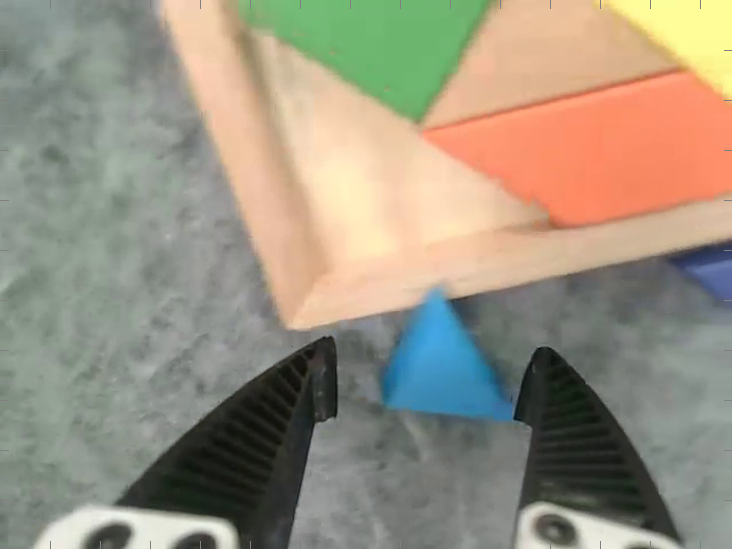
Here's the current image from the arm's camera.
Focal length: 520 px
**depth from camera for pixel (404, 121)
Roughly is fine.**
approx. 11cm

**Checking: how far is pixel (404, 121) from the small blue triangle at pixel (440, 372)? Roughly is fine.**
approx. 6cm

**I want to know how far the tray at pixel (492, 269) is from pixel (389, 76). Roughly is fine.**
approx. 5cm

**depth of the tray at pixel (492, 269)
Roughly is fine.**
approx. 11cm

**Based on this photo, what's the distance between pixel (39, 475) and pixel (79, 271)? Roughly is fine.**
approx. 7cm

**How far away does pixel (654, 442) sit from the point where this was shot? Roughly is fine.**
approx. 16cm

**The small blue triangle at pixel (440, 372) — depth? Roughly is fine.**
approx. 12cm

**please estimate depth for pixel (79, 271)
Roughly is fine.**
approx. 12cm

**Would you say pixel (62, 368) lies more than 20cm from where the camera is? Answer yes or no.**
no

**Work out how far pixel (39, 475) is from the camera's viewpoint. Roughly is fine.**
approx. 15cm

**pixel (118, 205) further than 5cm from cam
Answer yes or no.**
yes

